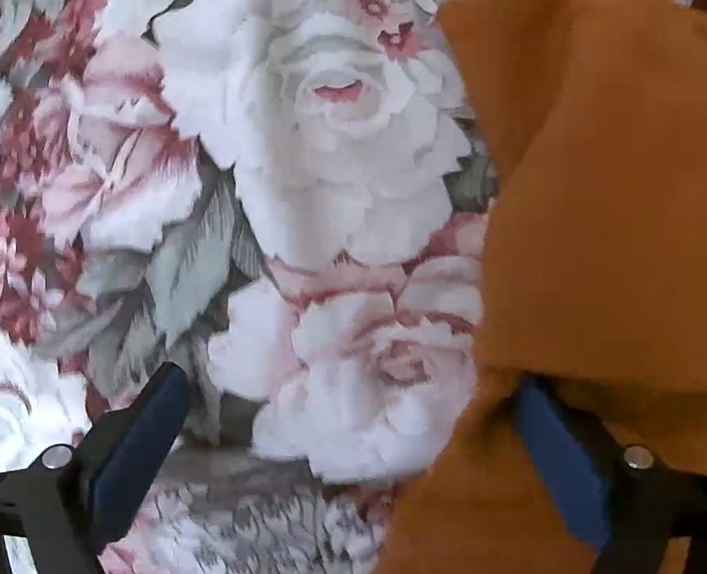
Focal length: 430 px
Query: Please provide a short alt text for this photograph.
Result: A robot gripper is positioned over an orange cloth item lying on fabric with a floral print.
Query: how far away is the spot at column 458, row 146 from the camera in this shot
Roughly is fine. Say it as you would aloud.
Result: Five inches.
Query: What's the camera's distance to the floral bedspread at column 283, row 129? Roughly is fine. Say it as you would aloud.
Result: Five inches.
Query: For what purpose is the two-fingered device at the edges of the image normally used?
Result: Grasping and holding objects
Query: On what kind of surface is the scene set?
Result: A floral-patterned fabric
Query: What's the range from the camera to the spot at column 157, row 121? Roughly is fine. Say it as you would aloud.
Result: Five inches.
